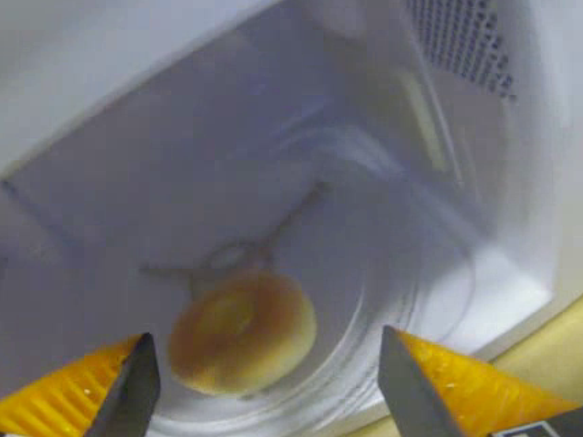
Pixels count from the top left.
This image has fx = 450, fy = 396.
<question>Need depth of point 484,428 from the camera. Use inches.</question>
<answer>I'd say 3.3 inches.</answer>
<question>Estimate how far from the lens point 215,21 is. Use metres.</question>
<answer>0.059 metres, roughly.</answer>
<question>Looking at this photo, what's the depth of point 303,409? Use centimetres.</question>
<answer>It's about 18.1 centimetres away.</answer>
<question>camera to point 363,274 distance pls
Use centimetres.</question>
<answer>Its depth is about 22.0 centimetres.</answer>
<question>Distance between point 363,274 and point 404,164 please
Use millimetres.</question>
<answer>Roughly 80 millimetres.</answer>
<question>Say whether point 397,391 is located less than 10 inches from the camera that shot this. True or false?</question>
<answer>true</answer>
